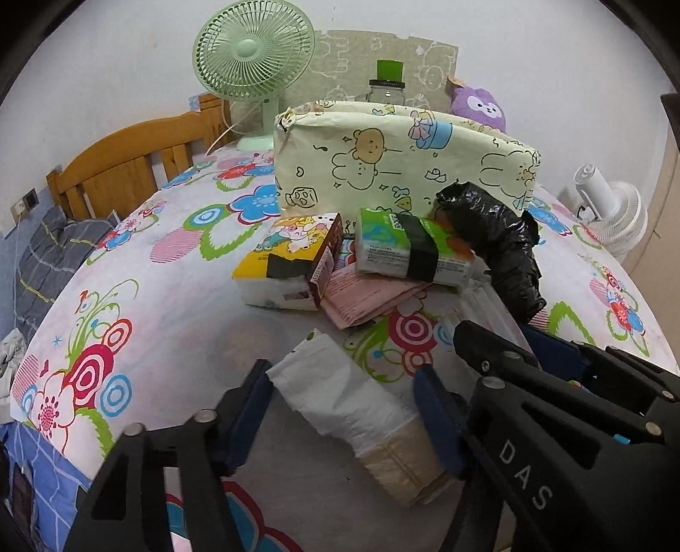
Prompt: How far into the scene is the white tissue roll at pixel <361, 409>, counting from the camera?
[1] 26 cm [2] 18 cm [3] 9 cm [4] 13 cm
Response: [3] 9 cm

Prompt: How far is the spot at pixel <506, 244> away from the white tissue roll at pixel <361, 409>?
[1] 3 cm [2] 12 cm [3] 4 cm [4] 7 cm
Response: [2] 12 cm

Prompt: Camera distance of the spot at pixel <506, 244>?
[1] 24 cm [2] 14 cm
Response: [2] 14 cm

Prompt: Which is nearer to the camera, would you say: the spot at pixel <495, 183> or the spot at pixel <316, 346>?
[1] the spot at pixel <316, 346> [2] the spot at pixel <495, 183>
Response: [1] the spot at pixel <316, 346>

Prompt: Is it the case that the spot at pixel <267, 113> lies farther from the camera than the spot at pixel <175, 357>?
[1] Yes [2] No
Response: [1] Yes

